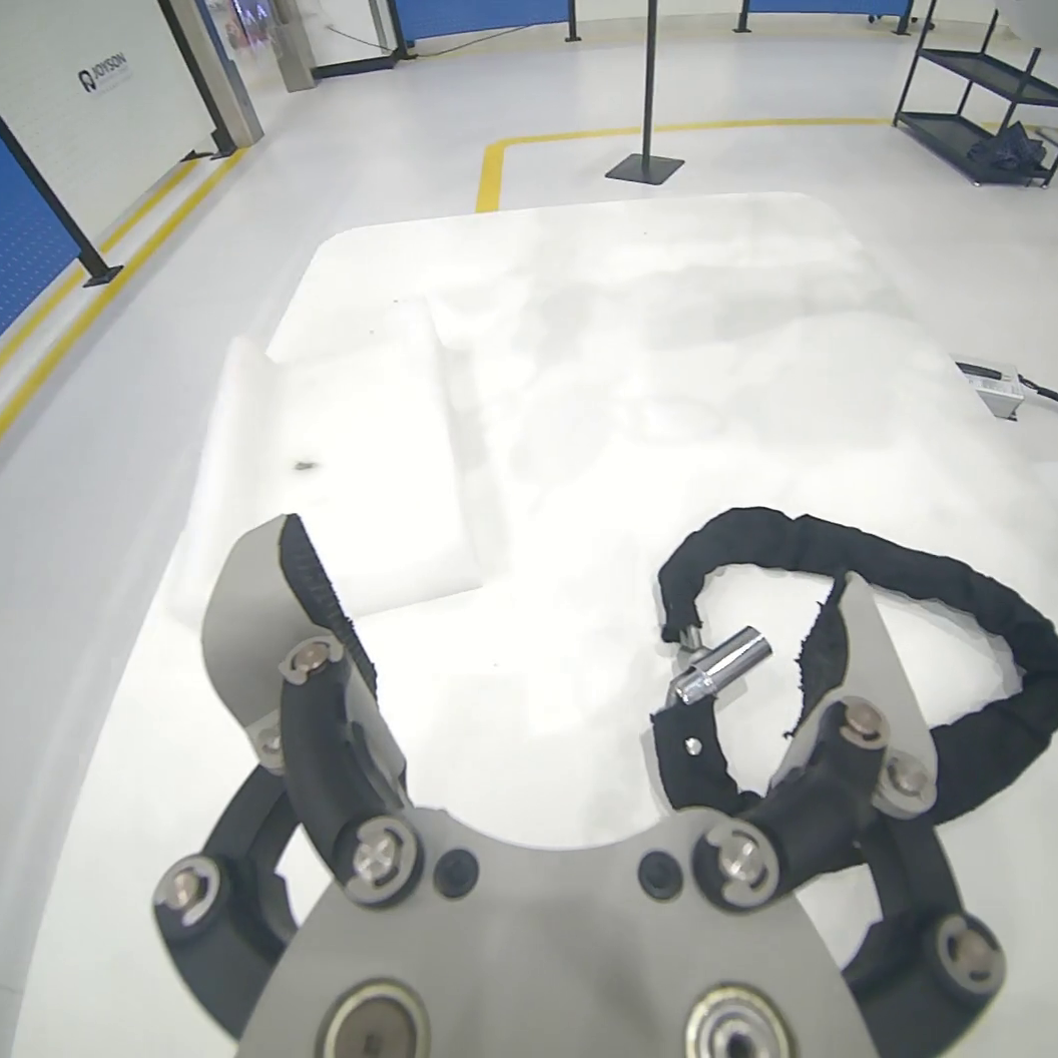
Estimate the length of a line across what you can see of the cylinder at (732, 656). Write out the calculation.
Physical span ≈ 5.0 cm
Opposite edges: (677, 696), (764, 635)
Apparent span = √((764 − 677)² + (696 − 635)²) = 106 px
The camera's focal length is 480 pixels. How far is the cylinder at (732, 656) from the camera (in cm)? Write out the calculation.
Distance = focal length × physical span ÷ apparent span = 480 × 5.0 ÷ 106 = 22.6 cm
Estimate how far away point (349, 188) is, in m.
2.295
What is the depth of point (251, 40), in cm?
332.2
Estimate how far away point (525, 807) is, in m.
0.226
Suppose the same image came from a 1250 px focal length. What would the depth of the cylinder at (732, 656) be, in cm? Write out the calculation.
Distance = focal length × physical span ÷ apparent span = 1250 × 5.0 ÷ 106 = 59.0 cm
